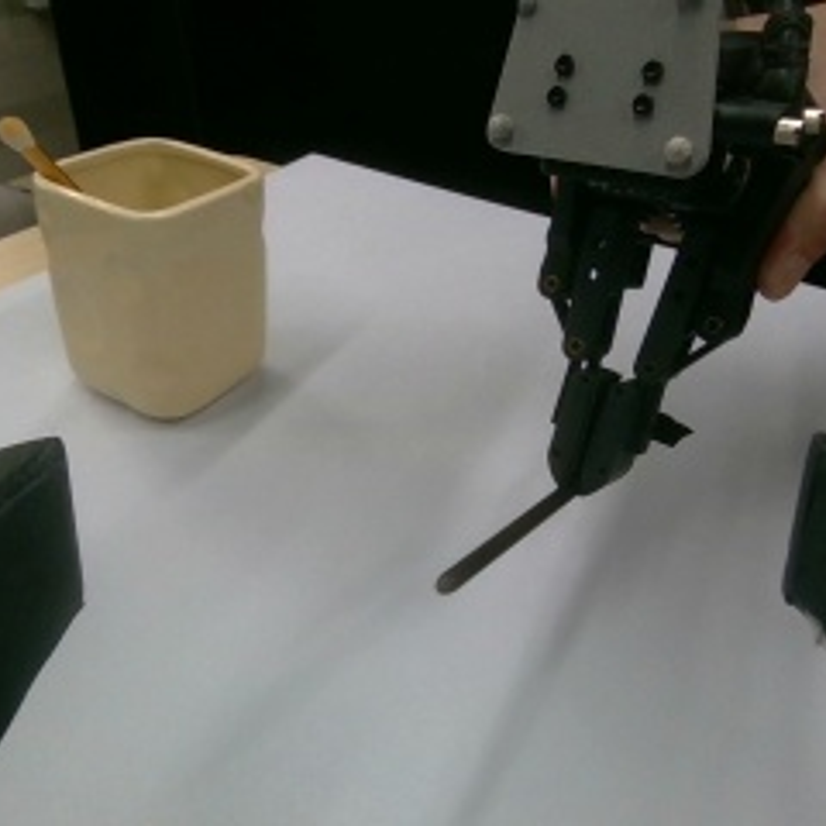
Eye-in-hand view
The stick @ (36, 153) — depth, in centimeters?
Close to 31.5 cm.
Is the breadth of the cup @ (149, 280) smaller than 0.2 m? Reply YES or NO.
YES
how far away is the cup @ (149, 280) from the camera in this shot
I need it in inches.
About 12.4 in from the camera.
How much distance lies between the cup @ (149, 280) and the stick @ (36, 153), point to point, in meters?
I'd say 0.073 m.
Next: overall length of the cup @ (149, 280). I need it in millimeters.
Roughly 138 mm.
